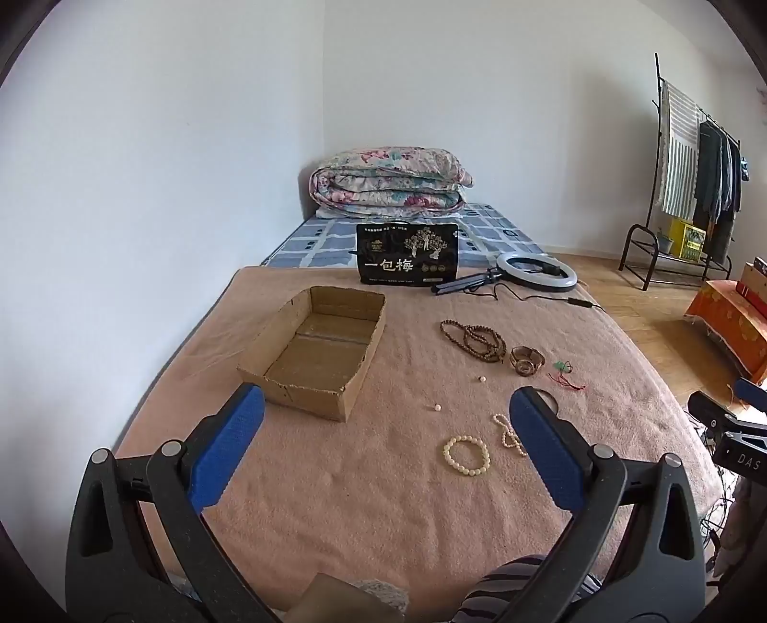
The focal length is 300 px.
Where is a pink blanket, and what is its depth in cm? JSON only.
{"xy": [363, 498], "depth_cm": 28.4}
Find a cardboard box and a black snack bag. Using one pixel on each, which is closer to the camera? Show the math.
Cardboard box: at (307, 360), depth ~ 47.5 cm
Black snack bag: at (395, 254), depth ~ 68.0 cm
Comparison: 47.5 < 68.0
Closer: cardboard box
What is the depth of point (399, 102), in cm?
145.1
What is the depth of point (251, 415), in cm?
10.0
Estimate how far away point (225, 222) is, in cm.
66.8
